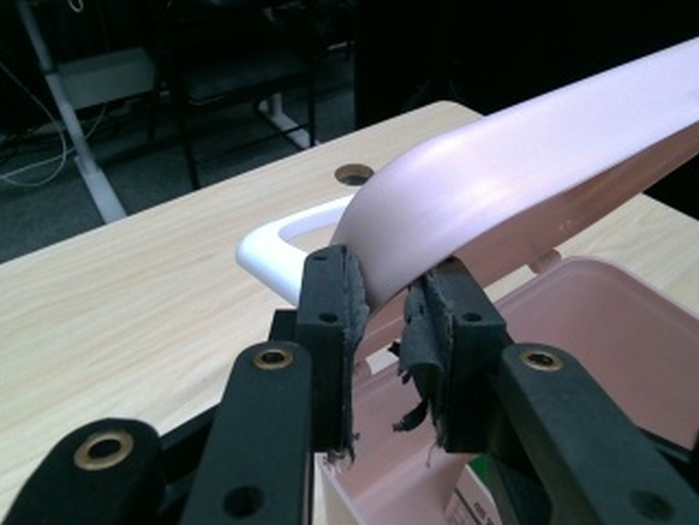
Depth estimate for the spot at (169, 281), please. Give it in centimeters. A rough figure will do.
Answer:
45 centimeters
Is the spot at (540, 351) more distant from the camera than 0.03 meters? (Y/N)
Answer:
Y
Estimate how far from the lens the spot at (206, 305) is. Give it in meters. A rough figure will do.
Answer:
0.43 meters
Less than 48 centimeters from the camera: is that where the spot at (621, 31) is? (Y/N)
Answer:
N
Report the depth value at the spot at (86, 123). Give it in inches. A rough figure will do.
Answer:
66 inches
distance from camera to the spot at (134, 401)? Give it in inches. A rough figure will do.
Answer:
14 inches
